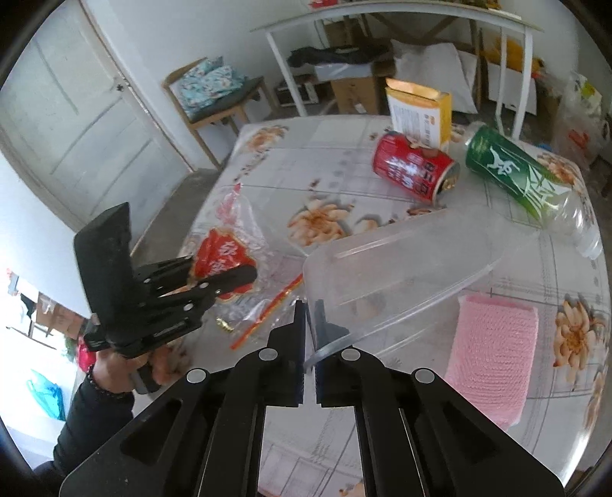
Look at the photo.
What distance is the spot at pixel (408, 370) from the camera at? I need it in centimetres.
About 16.9 centimetres
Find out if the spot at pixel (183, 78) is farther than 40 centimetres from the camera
Yes
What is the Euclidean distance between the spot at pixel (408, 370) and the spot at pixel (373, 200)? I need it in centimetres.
About 19.7 centimetres
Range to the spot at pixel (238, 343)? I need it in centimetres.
About 22.3 centimetres
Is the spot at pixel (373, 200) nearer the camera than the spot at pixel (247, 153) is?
Yes
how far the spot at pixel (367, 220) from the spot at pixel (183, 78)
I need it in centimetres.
About 132.1 centimetres
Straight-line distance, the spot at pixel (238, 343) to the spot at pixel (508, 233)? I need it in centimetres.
About 32.5 centimetres
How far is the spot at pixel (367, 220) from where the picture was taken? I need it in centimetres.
About 26.8 centimetres
